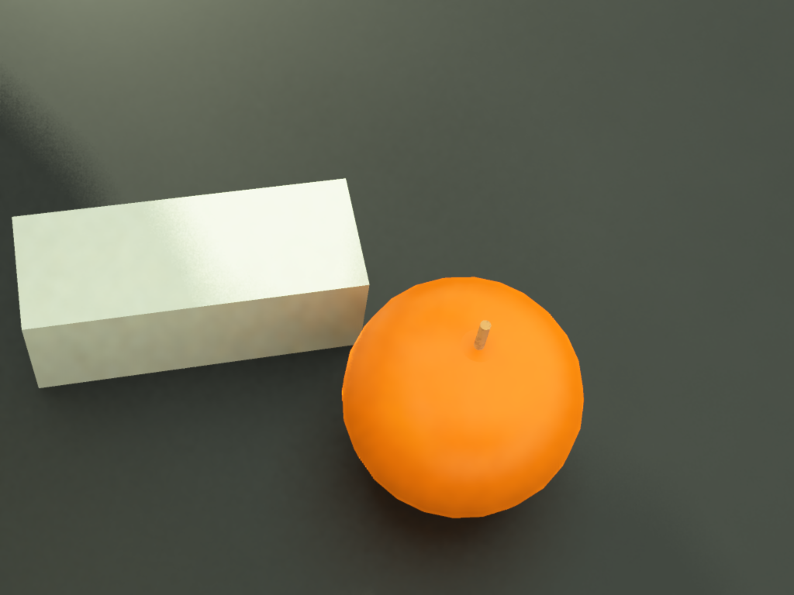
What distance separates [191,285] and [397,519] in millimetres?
80

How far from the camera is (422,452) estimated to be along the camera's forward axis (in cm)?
32.1

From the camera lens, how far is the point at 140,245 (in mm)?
352

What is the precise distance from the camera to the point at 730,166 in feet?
1.392

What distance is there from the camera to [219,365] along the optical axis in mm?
374

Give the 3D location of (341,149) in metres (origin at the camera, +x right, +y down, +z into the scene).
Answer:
(-0.017, -0.044, 0.413)

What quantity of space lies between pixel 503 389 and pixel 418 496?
0.114 ft

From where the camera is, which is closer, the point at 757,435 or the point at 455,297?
the point at 455,297

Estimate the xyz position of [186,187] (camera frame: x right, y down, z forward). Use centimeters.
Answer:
(-6.1, -3.2, 40.1)

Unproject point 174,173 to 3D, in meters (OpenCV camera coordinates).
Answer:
(-0.065, -0.036, 0.403)

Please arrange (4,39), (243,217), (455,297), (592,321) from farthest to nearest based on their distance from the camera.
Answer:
(4,39)
(592,321)
(243,217)
(455,297)

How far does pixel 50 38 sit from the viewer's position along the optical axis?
42.3 centimetres

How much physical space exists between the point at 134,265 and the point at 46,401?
0.153 feet

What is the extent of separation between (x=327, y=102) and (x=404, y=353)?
124mm

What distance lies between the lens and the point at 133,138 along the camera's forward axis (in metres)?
0.408

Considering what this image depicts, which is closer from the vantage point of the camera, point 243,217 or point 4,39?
point 243,217

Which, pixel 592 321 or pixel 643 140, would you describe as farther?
pixel 643 140

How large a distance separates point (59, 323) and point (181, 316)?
30 mm

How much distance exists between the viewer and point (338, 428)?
1.209 feet

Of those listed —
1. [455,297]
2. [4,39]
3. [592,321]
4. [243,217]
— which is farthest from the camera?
[4,39]

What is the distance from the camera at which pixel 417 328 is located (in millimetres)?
326

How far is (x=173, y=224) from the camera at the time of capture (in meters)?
0.356

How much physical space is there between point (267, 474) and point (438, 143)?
0.118m
